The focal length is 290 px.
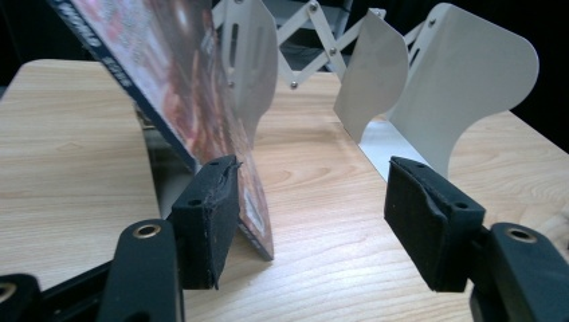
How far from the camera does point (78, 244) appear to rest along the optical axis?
0.733ft

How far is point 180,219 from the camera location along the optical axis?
0.228 ft

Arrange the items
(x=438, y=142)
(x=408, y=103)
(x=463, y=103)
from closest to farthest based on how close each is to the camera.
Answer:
(x=463, y=103) → (x=438, y=142) → (x=408, y=103)

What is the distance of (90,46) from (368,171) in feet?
1.026

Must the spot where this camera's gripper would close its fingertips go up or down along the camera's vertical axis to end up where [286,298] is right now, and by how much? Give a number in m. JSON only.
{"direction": "down", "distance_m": 0.100}

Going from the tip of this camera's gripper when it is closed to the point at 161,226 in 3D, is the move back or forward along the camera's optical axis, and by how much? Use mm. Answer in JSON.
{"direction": "back", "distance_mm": 45}

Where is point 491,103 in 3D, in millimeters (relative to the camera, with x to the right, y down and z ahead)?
(222, -62, 309)

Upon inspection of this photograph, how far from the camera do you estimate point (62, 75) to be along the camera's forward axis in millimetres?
365

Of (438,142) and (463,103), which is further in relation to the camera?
(438,142)

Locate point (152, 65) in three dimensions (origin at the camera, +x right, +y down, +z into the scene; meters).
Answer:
(-0.061, -0.044, 0.133)

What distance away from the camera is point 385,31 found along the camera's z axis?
291mm

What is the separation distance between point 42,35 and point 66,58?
10.7cm

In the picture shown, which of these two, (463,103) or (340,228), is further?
(463,103)

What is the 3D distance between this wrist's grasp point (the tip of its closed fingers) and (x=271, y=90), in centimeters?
14.3

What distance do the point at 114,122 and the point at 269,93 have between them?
0.639 feet

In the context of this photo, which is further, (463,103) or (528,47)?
(463,103)

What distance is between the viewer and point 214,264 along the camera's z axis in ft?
0.243

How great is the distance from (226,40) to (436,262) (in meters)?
0.281

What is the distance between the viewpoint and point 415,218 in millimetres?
82

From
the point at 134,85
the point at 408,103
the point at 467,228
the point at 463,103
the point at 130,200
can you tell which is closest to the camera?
the point at 467,228

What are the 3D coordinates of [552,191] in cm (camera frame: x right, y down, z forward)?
(37.9, 4.2, 40.9)

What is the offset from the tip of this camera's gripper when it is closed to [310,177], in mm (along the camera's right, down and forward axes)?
(20, 11, 215)

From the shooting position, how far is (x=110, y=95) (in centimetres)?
35.7

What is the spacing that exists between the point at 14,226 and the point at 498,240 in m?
0.304

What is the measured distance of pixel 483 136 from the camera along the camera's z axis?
1.590ft

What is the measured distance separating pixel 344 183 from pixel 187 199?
0.906ft

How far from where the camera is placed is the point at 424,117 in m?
0.388
